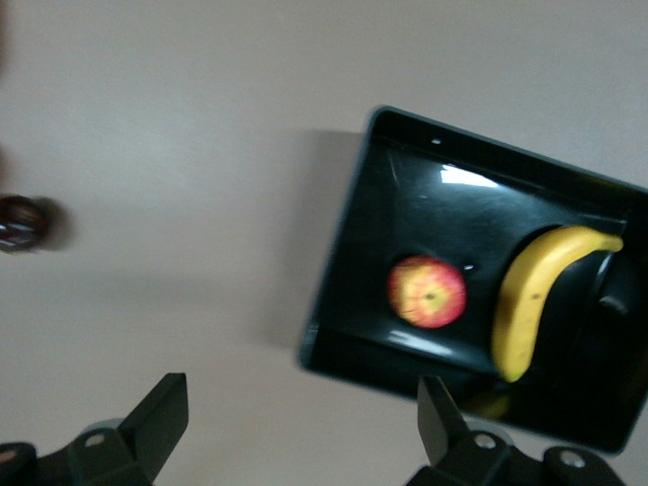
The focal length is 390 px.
How much farther than the spot at [145, 108] is the spot at [628, 467] from the camera? Measure in mm.
Answer: roughly 72 millimeters
Depth order question: does the spot at [382, 322] come after the spot at [408, 307] going away from the camera?
Answer: yes
What's the range from the camera to the spot at [428, 356]? Measure in mm.
Answer: roughly 462 millimeters
How far off is the spot at [31, 382] from whoever took this picture? Measure in mm.
Answer: roughly 472 millimeters
